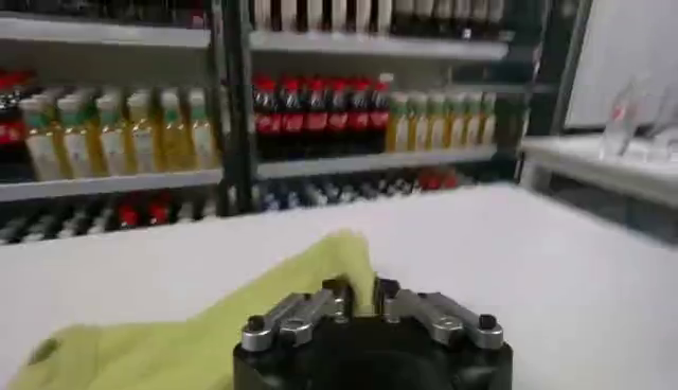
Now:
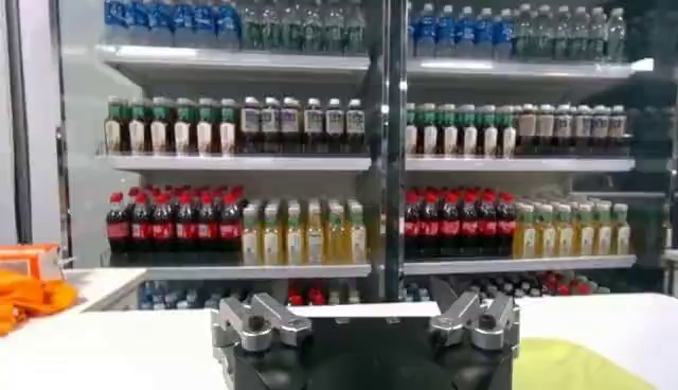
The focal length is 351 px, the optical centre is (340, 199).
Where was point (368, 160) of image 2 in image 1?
[206, 34]
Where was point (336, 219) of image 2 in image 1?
[170, 114]
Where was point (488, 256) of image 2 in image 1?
[359, 154]
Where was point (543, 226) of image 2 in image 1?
[416, 118]
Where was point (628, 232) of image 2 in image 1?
[494, 124]
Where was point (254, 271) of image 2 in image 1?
[63, 187]
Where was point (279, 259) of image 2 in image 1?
[94, 168]
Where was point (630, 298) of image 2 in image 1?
[480, 191]
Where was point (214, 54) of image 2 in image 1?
out of view
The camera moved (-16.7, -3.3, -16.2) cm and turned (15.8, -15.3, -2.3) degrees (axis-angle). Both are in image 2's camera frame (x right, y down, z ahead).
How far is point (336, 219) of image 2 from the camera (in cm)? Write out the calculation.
In image 1: (170, 114)
Lens distortion: small
Corrected for the turn = (170, 114) rotated by (-15.8, 15.3, 2.3) degrees = (279, 212)
Disparity in x = 279 − 336 = -57 px
Pixels from centre = 279 − 340 = -61 px
Depth = (focal length × move right − pixels from centre × move ahead) ÷ disparity = (351 × (-16.7) − (-61) × (-16.2)) ÷ (-57) = (-5861.7 − 988.2) ÷ (-57) = -6849.9 ÷ (-57) = 120.2 cm
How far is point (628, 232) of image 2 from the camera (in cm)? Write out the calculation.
In image 1: (494, 124)
Lens distortion: small
Corrected for the turn = (494, 124) rotated by (-15.8, 15.3, 2.3) degrees = (621, 227)
Disparity in x = 621 − 628 = -7 px, too small to triangulate
Depth ≈ 127.6 cm
